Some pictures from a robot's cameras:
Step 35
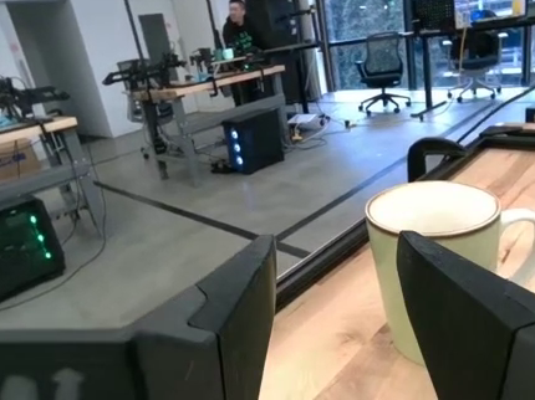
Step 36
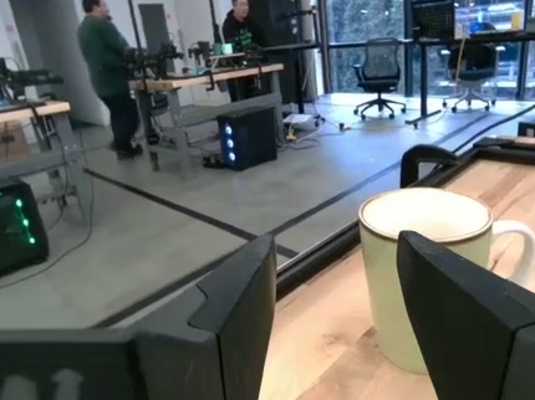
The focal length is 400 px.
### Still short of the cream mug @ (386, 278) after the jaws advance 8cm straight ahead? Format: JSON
{"value": true}

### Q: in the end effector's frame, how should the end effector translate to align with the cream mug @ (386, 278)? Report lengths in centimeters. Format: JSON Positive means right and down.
{"right_cm": 5.2, "down_cm": 10.7}

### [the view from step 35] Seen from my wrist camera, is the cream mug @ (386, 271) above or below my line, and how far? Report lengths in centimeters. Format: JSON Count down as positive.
{"down_cm": 10.7}

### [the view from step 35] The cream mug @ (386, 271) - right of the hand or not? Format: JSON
{"value": true}

